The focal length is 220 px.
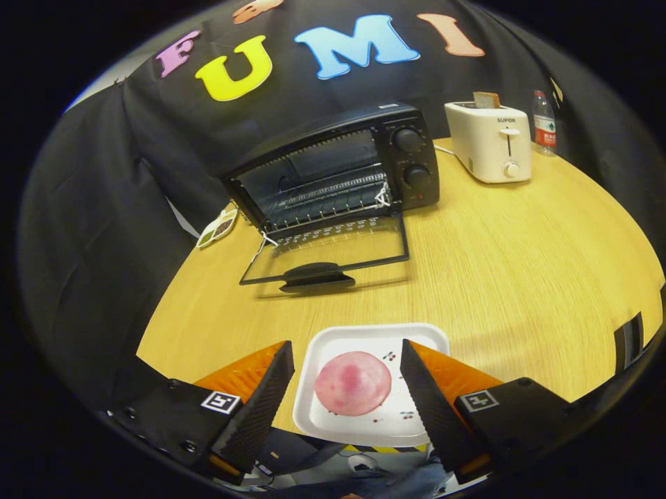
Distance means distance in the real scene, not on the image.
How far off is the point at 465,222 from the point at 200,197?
40.82 inches

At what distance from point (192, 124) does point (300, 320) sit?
0.93 meters

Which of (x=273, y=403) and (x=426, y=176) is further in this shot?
(x=426, y=176)

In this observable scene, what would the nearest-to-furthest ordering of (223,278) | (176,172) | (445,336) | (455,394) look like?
(455,394), (445,336), (223,278), (176,172)

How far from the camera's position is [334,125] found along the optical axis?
0.25 metres

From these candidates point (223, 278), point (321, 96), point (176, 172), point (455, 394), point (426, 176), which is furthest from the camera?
point (176, 172)

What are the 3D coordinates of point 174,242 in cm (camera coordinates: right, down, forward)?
(-61.5, -3.2, 70.0)

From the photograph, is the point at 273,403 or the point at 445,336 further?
the point at 445,336

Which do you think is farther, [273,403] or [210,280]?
[210,280]

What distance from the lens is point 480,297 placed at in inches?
8.00

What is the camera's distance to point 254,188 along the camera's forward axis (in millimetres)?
365

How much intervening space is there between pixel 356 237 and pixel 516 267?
242 mm

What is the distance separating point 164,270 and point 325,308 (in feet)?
2.17

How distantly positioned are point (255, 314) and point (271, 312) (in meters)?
0.03

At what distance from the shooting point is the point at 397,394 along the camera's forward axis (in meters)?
0.16

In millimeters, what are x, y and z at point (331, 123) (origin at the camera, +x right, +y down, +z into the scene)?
(-6, -210, 274)

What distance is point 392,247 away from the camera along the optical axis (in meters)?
0.31

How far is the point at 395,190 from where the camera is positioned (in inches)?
12.50

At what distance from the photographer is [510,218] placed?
255 mm

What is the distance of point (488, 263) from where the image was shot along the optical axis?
22.6cm

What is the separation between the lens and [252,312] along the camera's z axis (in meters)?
0.32

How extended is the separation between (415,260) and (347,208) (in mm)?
140

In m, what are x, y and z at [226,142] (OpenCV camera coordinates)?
(-0.422, -0.473, 0.696)
